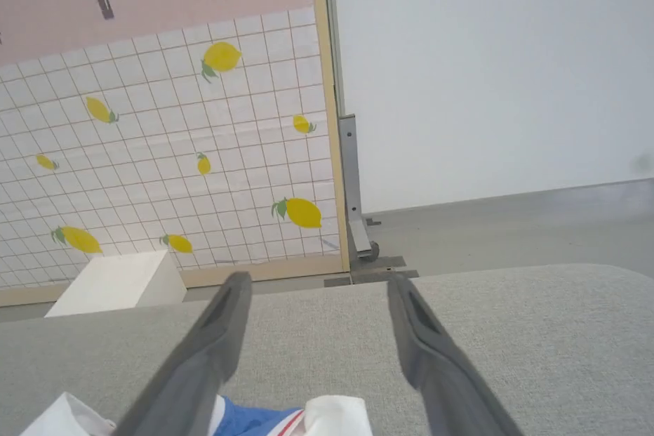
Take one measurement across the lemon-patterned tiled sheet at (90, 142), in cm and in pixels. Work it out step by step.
True size ≈ 48.7 cm
Edges: (80, 49), (102, 253)
Size in the image = √((102 − 80)² + (253 − 49)²) = 205 px
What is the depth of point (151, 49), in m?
0.645
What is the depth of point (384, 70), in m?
0.821
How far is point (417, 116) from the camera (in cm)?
88.2
